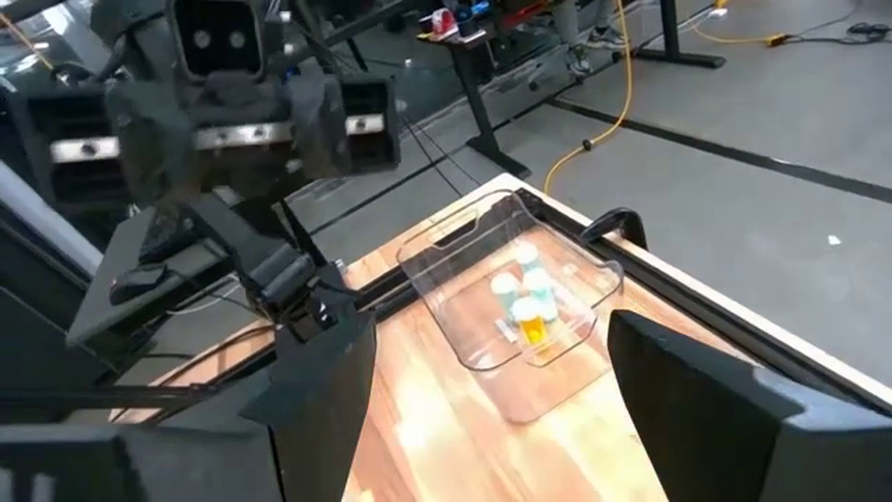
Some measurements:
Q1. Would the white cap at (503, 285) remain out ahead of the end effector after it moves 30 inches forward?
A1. No

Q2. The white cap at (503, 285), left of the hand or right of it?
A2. The answer is right.

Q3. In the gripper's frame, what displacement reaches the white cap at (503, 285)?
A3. The gripper should go 1.7 inches right, 6.3 inches down and 14.4 inches forward.

